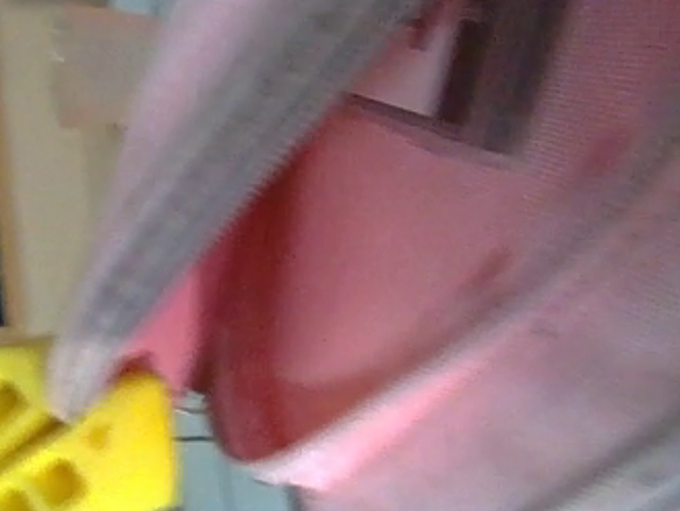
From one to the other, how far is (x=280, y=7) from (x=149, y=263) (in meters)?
0.046

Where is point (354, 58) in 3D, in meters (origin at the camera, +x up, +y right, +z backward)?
(0.023, 0.001, -0.098)

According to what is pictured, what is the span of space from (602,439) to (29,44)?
766mm

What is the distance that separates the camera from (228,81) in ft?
0.326

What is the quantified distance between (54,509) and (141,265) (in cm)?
8.0

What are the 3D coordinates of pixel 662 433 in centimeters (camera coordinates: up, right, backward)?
(-2.5, 4.5, -12.1)

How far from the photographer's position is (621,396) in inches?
5.02

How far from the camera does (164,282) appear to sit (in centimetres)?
12.7

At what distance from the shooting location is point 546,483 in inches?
5.46

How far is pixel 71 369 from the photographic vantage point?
0.510 ft

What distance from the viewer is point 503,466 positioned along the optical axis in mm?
147

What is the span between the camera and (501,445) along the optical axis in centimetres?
14.7

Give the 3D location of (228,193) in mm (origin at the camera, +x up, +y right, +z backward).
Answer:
(8, -15, -112)

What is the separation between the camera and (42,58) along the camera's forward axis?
0.776 m

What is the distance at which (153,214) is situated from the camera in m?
0.113
